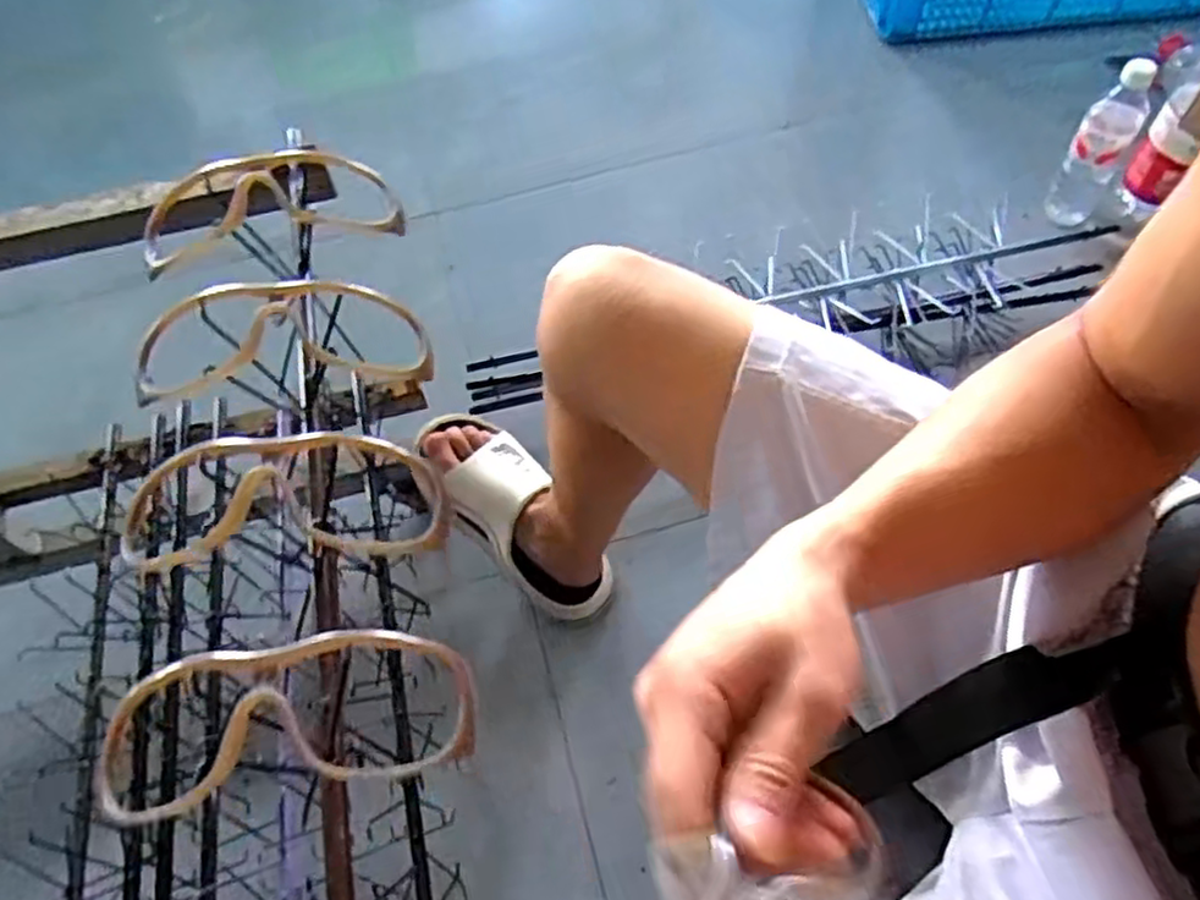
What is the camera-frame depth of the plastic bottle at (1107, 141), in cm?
102.7
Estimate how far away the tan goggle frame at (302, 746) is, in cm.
30.3
